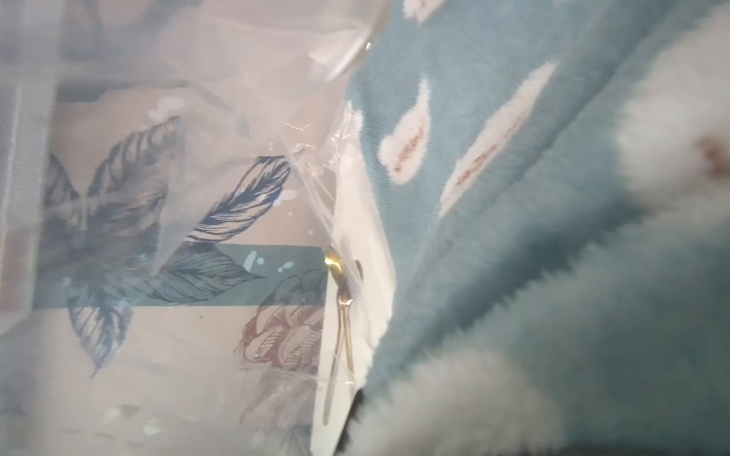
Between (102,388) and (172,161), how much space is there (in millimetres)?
284

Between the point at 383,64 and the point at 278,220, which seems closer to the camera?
the point at 383,64

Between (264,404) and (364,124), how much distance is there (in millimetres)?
447

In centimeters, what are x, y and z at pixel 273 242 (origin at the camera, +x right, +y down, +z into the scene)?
(-13.7, 1.9, 52.2)

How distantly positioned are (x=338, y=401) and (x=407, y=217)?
28.1 cm

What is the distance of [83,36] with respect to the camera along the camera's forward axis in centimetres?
41.3

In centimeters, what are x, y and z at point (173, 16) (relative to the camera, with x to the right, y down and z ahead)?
(-25.1, -25.9, 44.5)

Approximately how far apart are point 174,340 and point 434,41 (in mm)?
482

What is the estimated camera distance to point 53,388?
439 mm

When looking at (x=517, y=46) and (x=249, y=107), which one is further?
(x=249, y=107)

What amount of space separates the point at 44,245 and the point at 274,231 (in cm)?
26.3

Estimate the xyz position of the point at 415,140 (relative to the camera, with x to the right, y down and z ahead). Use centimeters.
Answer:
(3.4, -5.4, 22.0)

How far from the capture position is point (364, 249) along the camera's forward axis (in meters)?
0.375

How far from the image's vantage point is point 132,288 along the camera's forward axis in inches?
18.08

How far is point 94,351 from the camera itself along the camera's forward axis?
0.451 m

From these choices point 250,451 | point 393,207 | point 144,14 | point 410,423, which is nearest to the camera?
point 410,423

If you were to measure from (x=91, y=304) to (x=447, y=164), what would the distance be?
48.0 cm

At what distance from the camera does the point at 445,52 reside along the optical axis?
0.622 feet

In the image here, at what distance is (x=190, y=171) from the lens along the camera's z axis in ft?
1.548

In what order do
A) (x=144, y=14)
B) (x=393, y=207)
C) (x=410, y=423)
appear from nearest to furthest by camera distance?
(x=410, y=423)
(x=393, y=207)
(x=144, y=14)

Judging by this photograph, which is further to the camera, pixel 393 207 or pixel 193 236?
pixel 193 236

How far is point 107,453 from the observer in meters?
0.468

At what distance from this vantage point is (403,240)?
0.227 metres
